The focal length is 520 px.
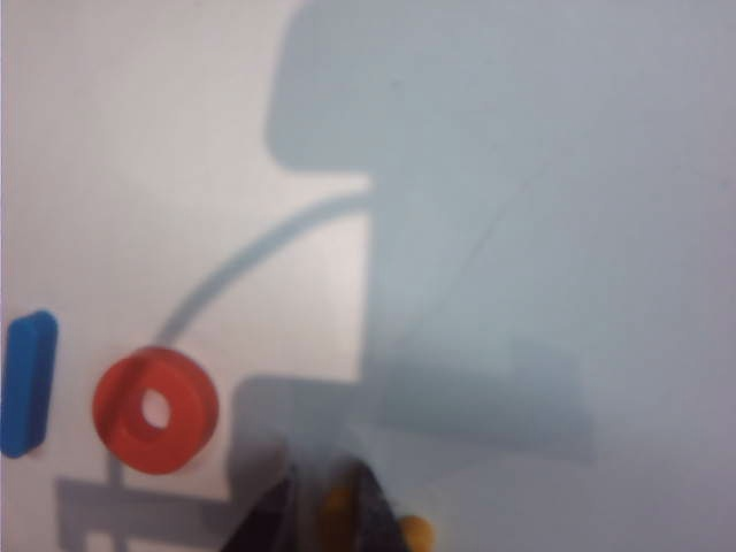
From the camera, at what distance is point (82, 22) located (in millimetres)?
95

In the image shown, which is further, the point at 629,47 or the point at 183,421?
the point at 183,421

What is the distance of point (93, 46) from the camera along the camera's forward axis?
95 millimetres

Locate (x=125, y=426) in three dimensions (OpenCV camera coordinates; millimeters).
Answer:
(-51, 31, 107)

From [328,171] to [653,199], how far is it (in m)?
0.053

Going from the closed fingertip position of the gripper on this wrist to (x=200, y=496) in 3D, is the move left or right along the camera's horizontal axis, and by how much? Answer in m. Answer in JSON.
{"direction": "left", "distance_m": 0.027}

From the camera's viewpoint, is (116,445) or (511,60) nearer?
(511,60)

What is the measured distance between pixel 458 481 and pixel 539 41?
0.077 meters

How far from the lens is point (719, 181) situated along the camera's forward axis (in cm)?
8.0

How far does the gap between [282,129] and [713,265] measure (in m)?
0.074

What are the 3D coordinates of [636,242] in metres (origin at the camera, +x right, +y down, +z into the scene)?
(0.042, -0.005, 0.084)

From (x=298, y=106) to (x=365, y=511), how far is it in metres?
0.068

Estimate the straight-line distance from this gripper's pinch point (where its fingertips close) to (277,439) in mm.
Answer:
13

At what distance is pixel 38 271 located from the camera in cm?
10.7

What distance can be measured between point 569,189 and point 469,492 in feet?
0.188

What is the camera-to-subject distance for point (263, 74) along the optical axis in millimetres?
90

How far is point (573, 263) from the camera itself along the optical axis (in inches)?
3.40

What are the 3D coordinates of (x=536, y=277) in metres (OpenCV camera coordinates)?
(0.027, 0.001, 0.088)

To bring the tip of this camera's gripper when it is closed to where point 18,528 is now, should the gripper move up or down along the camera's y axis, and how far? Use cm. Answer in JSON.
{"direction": "down", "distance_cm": 2.2}

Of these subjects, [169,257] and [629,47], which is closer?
[629,47]

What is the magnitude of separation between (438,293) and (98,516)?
3.56 inches

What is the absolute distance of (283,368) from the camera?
10.0 cm

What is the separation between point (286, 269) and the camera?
3.78 inches

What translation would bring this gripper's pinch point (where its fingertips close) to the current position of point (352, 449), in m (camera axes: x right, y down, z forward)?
(0.005, -0.004, 0.004)

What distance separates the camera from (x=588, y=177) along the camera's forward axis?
0.274 feet
